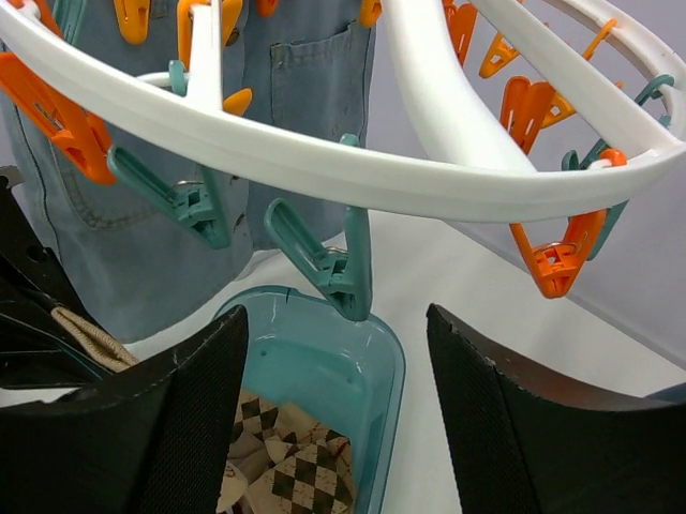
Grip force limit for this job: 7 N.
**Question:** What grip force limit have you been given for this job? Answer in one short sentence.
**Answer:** My grip force limit for this job is 7 N.

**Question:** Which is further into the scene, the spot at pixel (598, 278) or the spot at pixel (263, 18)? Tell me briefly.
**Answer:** The spot at pixel (598, 278), I'd say.

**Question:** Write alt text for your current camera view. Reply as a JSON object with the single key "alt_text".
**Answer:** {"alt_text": "A robot gripper's dark jaws below a white hanging rack with colorful clips, with denim hanging behind it and a teal bin holding checkered fabric underneath."}

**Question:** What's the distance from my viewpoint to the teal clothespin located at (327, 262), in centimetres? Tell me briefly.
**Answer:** Close to 15.2cm.

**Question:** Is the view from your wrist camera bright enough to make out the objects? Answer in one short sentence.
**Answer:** Yes, the scene is well lit and the objects are easy to make out.

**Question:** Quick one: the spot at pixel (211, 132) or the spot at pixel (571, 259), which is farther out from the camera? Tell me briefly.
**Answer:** The spot at pixel (571, 259) lies farther out.

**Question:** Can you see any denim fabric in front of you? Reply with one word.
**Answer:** Yes

